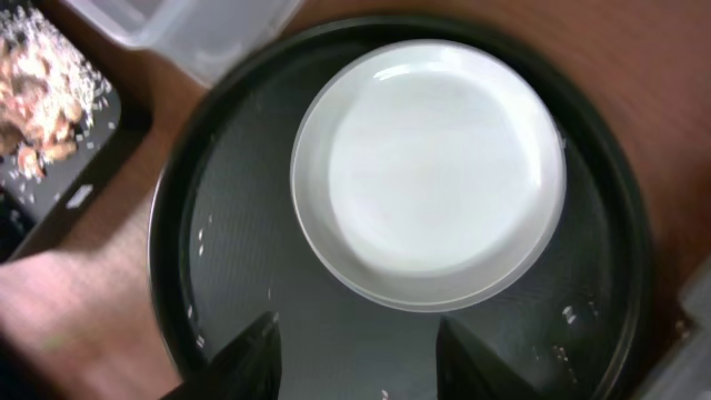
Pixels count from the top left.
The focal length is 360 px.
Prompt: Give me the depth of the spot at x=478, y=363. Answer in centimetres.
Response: It's about 6.6 cm away.

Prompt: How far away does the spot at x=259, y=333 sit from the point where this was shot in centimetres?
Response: 7.9 cm from the camera.

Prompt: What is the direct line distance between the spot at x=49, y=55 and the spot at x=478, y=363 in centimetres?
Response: It's about 42.9 cm.

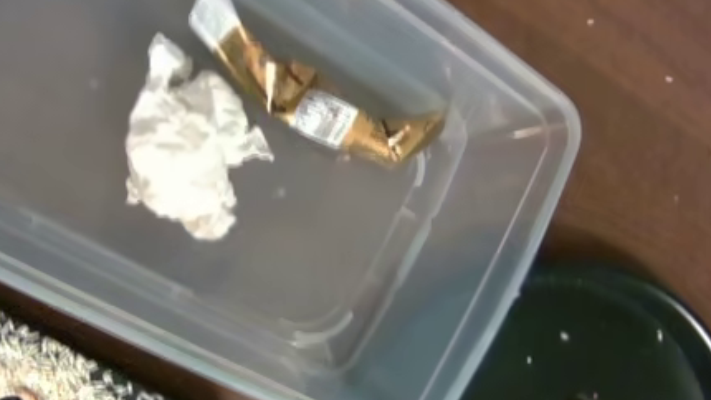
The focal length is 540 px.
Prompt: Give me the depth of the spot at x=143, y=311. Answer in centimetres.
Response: It's about 28.3 cm away.

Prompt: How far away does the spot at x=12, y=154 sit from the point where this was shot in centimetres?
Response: 26.8 cm from the camera.

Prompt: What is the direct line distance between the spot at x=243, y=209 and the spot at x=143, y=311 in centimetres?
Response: It's about 8.2 cm.

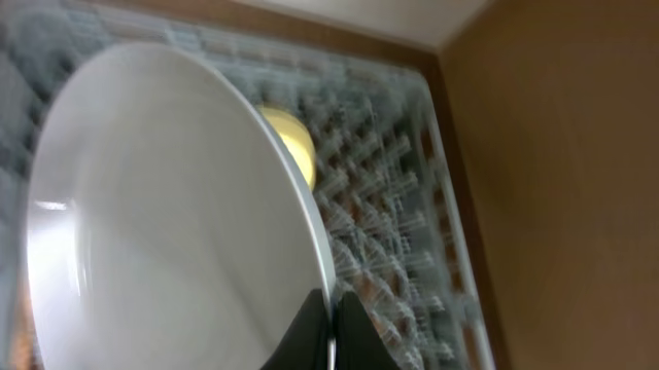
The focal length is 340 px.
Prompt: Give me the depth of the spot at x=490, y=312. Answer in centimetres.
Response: It's about 52.5 cm away.

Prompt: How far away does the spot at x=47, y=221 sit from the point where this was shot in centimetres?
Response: 17.8 cm from the camera.

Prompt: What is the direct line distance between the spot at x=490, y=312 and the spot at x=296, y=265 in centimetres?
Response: It's about 52.1 cm.

